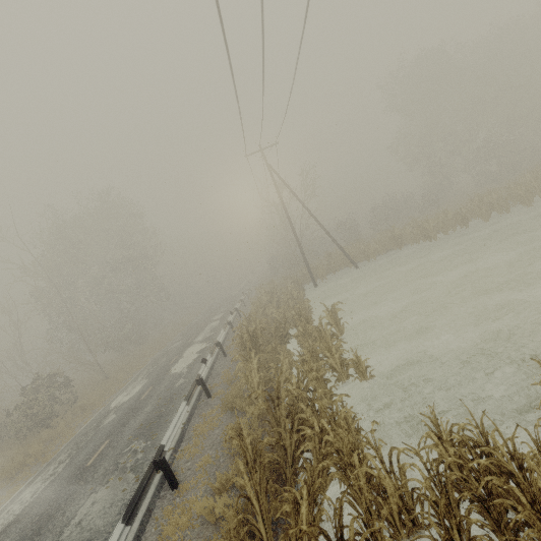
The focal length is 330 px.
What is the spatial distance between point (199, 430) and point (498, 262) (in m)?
14.4

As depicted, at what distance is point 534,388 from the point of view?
7076 millimetres

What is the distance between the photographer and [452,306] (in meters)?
12.9

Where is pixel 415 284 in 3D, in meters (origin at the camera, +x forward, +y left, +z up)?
(17.34, -7.63, -0.72)

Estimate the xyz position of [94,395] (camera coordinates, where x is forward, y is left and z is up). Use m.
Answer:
(22.82, 12.41, -8.74)

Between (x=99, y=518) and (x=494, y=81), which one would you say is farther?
(x=494, y=81)

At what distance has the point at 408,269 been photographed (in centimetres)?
2036

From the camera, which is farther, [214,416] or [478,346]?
[214,416]

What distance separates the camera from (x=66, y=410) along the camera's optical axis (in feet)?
72.7

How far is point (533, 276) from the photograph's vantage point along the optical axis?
39.9ft

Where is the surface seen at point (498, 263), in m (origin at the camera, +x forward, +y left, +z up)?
(14.75, -10.20, 0.30)

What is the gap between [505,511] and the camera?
13.5ft

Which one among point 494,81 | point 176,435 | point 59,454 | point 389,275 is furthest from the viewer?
point 494,81

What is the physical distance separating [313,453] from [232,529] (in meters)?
1.86

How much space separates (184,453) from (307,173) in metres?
27.9

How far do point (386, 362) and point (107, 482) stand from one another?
9.44m

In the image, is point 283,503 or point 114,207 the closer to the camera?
point 283,503

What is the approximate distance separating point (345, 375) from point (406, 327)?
4.17 metres

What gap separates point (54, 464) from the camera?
44.4 ft

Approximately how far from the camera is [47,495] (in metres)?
10.8

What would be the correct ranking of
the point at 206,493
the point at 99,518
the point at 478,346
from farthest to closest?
the point at 478,346, the point at 99,518, the point at 206,493
